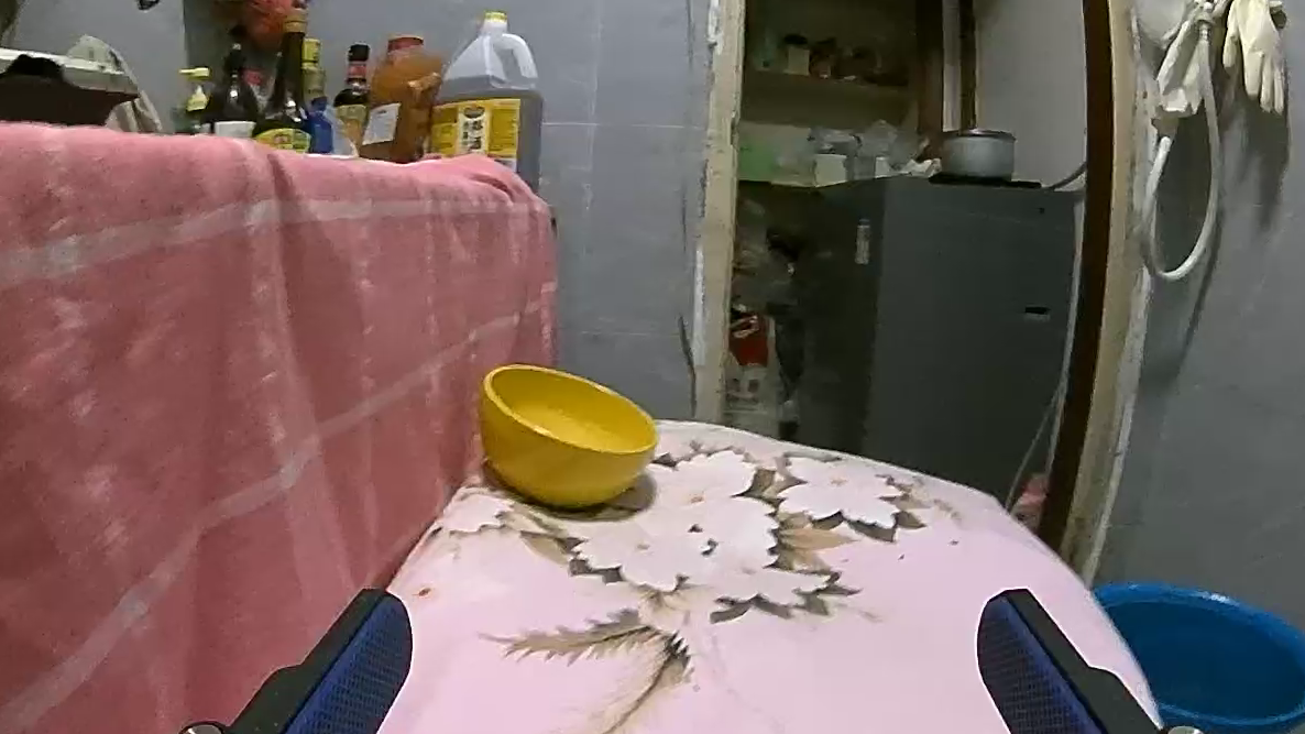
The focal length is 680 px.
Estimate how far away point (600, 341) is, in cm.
95.5
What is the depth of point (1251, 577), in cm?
74.1
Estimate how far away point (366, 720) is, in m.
0.09
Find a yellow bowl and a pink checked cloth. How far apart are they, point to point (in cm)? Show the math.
Yellow bowl: at (539, 448), depth ≈ 44.5 cm
Pink checked cloth: at (130, 403), depth ≈ 15.2 cm
Offset across the image ≈ 7.5 cm
Depth offset = 44.5 - 15.2 = 29.3 cm
Straight-line distance = √(offset across the image² + depth offset²) = √(7.5² + 29.3²) = 30.2 cm
